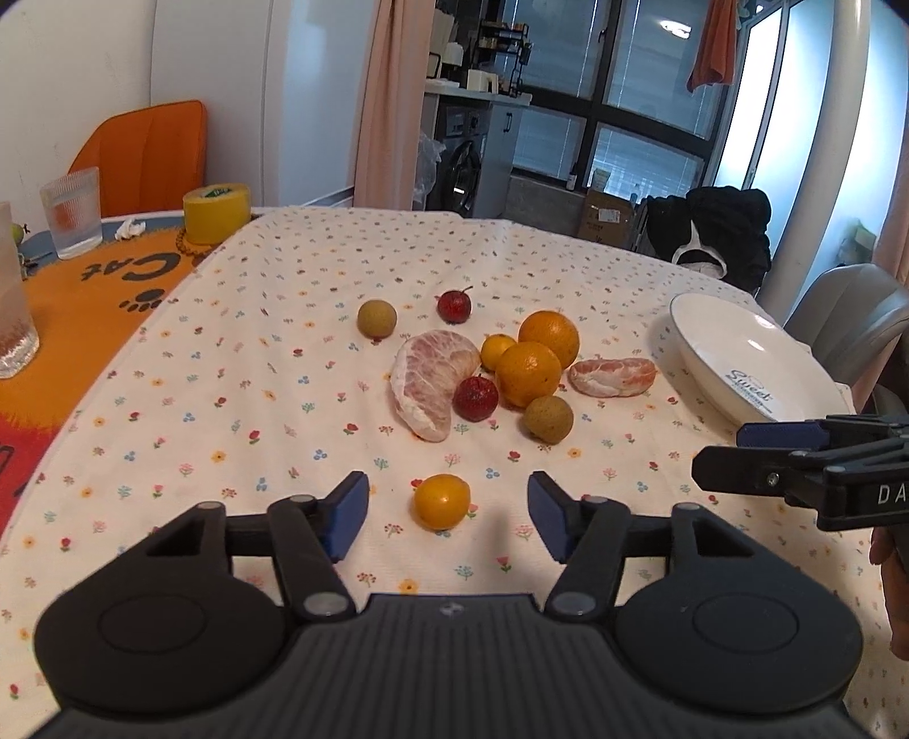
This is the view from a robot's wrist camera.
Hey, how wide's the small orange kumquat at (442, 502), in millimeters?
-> 26 mm
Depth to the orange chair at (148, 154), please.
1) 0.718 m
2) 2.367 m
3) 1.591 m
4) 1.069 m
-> 1
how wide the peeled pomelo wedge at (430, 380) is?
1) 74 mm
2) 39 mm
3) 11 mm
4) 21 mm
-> 2
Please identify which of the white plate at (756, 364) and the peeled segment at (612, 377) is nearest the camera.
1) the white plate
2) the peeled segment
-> 2
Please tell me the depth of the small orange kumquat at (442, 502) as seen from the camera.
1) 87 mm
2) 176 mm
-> 2
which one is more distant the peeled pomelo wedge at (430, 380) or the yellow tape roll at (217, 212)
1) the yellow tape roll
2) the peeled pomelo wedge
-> 1
